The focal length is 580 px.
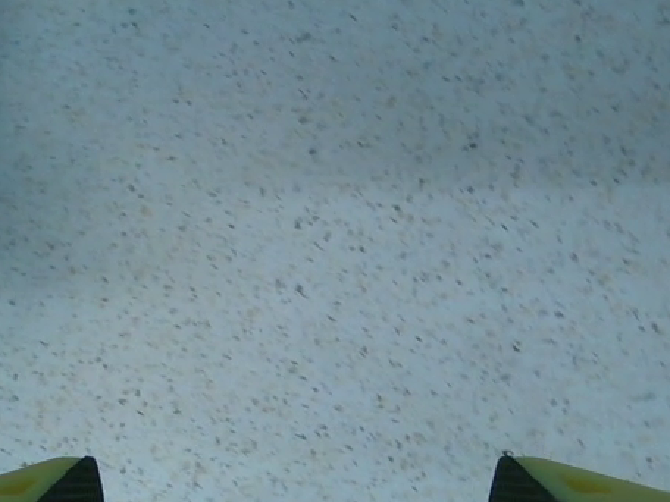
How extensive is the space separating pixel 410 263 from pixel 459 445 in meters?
0.081

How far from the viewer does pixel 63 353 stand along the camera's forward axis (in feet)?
0.983

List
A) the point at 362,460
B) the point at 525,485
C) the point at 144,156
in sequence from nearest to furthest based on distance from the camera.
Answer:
the point at 525,485 < the point at 362,460 < the point at 144,156

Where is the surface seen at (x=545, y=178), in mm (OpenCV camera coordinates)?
(90, -31, 257)

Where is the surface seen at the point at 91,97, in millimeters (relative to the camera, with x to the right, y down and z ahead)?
(-140, -88, 323)

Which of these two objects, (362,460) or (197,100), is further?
(197,100)

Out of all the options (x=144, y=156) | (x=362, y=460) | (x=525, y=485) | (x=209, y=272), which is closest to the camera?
(x=525, y=485)

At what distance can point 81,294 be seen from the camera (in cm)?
30.3

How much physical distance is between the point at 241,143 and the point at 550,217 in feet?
0.495

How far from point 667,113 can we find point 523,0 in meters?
0.080

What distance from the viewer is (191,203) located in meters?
0.296

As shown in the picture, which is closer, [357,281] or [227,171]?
[357,281]

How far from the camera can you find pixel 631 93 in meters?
0.254

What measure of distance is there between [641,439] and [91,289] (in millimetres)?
267

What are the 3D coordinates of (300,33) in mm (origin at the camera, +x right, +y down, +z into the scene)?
(-18, -111, 297)

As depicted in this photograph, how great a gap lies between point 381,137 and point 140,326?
6.09 inches

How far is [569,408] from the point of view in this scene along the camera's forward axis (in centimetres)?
23.9

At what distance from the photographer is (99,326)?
0.297 metres

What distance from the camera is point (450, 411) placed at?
0.818 ft

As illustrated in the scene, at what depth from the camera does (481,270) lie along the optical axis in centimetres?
25.6

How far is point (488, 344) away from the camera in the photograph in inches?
9.86

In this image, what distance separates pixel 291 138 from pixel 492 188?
99 mm

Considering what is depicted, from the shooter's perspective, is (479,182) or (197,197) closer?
(479,182)
